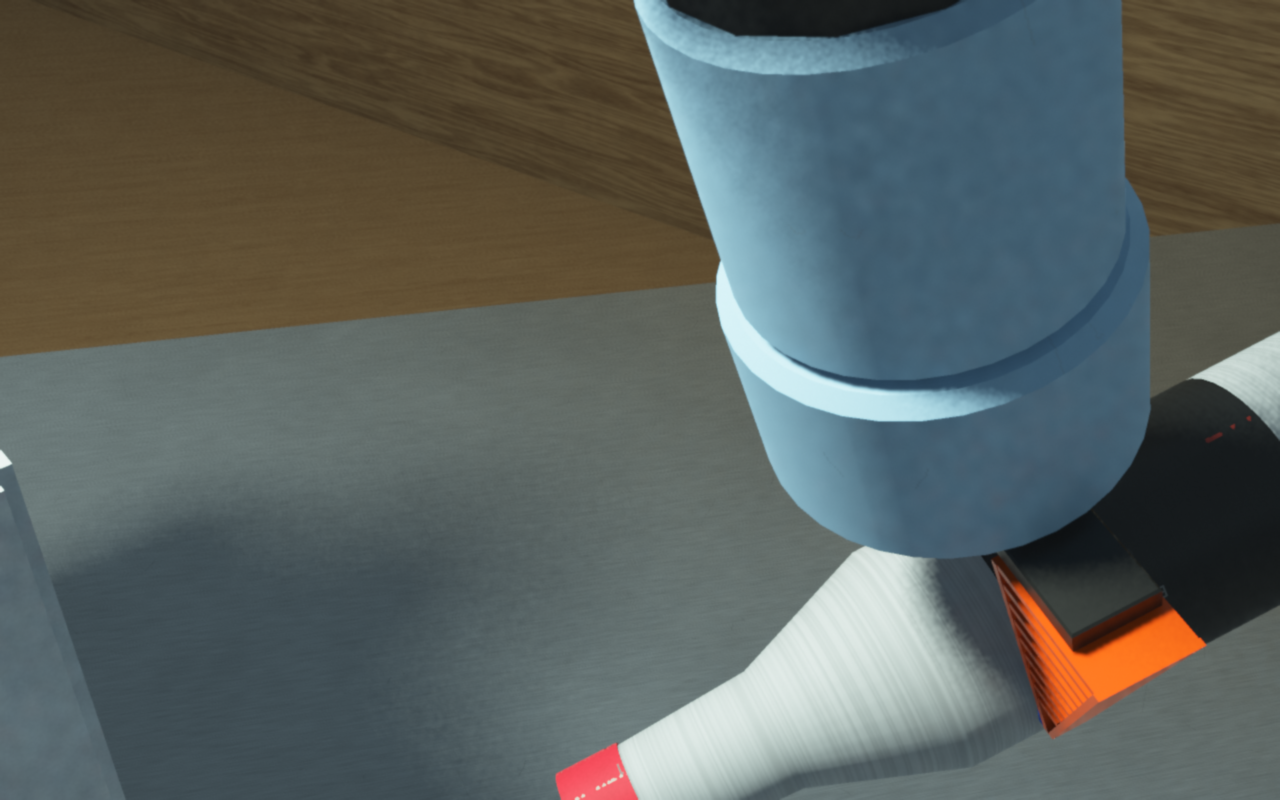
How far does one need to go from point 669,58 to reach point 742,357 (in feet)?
0.215

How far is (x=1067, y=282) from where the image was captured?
207 mm

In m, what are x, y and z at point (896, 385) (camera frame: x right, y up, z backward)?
(0.043, 0.002, -0.219)

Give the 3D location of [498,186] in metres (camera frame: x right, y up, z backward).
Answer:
(-0.315, 0.476, -2.927)

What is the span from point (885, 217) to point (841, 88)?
0.077ft

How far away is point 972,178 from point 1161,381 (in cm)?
67.6

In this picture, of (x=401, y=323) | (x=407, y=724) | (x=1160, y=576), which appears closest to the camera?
(x=1160, y=576)

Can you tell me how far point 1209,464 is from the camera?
31.1cm

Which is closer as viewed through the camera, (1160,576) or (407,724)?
(1160,576)

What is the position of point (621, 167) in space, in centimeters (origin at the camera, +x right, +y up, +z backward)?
(-3.9, 49.5, -279.5)

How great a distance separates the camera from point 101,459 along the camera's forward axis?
724 millimetres

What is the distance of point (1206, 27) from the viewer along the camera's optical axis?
6.476 feet

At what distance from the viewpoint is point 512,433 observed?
29.49 inches

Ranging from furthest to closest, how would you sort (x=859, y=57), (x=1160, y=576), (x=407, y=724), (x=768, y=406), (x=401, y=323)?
(x=401, y=323) > (x=407, y=724) > (x=1160, y=576) > (x=768, y=406) > (x=859, y=57)

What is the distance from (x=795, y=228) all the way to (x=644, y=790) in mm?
172

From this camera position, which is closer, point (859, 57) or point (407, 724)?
point (859, 57)

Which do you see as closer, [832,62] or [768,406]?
[832,62]

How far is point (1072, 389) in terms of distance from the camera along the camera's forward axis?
0.218 meters

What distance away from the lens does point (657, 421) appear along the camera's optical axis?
76.0 cm

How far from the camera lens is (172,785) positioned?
1.804 feet

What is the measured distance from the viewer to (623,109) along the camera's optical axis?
271.6 cm

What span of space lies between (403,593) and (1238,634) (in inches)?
15.89

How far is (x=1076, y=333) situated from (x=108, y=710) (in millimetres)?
501
